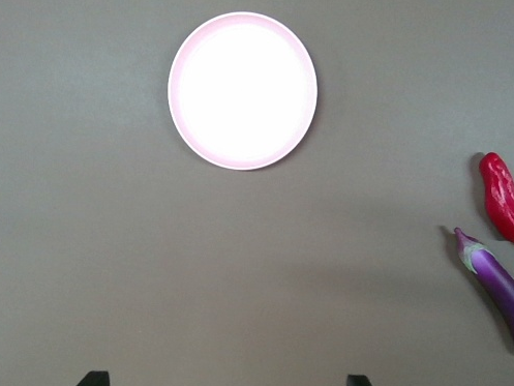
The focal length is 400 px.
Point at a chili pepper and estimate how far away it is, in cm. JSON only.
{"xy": [504, 206], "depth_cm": 54.3}
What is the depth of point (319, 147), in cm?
56.6
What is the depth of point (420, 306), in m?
0.620
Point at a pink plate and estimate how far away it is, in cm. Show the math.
Location: (242, 86)
Edges: (169, 91), (316, 91)
Size in the image = 316 - 169 = 147 px
True size ≈ 19.7 cm
Distance from the camera = focal length × true size / size in the image = 400 × 19.7 / 147 = 53.6 cm
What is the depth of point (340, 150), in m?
0.566
